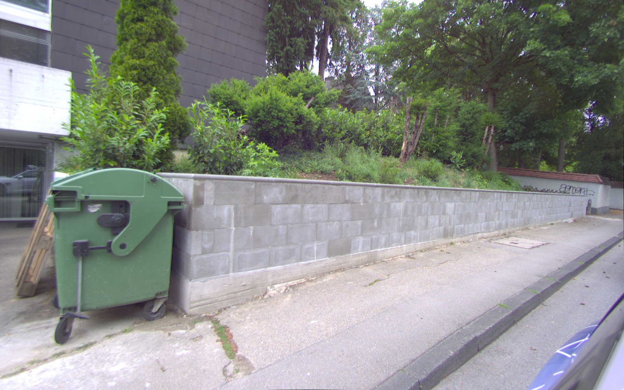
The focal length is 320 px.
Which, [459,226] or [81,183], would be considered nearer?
[81,183]

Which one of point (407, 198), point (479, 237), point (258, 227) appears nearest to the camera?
point (258, 227)

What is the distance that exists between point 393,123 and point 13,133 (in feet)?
35.5

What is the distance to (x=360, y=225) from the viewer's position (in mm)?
5026

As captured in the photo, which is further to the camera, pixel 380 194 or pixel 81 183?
pixel 380 194

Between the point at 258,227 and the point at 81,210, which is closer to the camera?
the point at 81,210

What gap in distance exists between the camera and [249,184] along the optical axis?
146 inches

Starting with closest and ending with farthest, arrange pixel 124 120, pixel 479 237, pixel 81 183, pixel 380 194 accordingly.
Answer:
pixel 81 183 → pixel 124 120 → pixel 380 194 → pixel 479 237

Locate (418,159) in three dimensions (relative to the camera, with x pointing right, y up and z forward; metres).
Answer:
(3.99, 1.12, 11.67)

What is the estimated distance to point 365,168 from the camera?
764 cm

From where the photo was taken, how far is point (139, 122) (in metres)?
4.41

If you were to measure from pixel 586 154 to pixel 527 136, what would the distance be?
23.1 feet

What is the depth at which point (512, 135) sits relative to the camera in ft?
56.9

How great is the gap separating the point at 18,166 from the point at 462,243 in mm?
11387

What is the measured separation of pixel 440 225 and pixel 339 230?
308 centimetres

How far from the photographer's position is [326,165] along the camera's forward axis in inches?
279

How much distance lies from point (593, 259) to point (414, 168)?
4.67 m

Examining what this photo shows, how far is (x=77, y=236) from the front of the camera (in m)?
2.69

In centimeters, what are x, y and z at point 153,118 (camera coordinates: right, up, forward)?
(-217, 98, 454)

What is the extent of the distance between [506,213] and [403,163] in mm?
3234

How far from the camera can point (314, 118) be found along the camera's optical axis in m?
6.66

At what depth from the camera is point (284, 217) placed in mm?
4064

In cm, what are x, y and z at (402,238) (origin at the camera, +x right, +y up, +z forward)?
(170, -81, 579)
